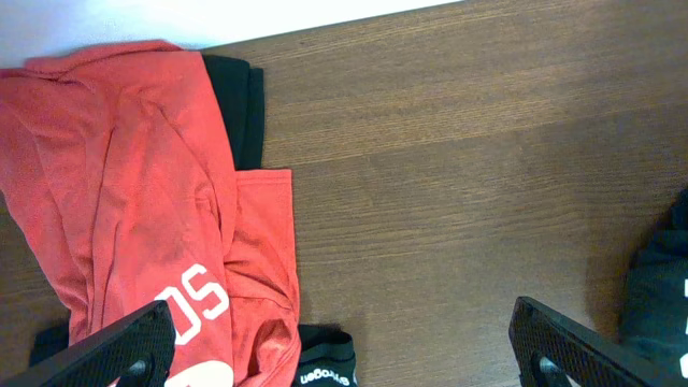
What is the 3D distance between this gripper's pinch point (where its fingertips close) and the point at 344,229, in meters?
0.255

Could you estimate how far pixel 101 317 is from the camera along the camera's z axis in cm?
32.2

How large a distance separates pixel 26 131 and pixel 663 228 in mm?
653

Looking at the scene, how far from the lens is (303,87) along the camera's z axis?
37.2cm

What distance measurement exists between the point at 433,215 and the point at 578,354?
279 mm

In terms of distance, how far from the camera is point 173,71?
0.364 m

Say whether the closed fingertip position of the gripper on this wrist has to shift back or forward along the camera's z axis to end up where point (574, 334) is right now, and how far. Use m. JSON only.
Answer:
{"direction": "back", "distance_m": 0.024}

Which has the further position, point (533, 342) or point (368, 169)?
point (368, 169)

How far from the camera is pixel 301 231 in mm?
354

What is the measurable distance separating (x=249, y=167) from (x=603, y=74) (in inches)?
14.57

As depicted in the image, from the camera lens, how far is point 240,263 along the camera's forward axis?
33.9 centimetres

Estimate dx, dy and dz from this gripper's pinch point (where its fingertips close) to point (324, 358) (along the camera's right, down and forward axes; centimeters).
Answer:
(-1.9, 12.1, 23.2)

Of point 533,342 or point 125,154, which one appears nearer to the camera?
point 533,342

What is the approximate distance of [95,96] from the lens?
0.363m

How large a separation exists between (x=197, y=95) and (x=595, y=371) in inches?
15.08

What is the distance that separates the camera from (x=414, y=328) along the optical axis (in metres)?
0.334

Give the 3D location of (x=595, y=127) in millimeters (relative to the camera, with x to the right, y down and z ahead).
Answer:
(248, -66, 342)

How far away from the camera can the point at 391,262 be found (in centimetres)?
34.3

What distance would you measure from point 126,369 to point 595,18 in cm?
46.8

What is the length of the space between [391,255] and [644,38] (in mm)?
336

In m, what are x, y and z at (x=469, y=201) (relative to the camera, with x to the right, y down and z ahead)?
(0.123, 0.007, 0.344)

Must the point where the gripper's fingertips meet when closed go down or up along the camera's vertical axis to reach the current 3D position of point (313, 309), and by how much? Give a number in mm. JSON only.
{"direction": "down", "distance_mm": 79}

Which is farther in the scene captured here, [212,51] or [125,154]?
[212,51]

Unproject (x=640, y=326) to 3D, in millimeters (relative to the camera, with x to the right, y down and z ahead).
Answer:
(253, 113, 296)

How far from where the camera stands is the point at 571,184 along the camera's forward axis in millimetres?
338
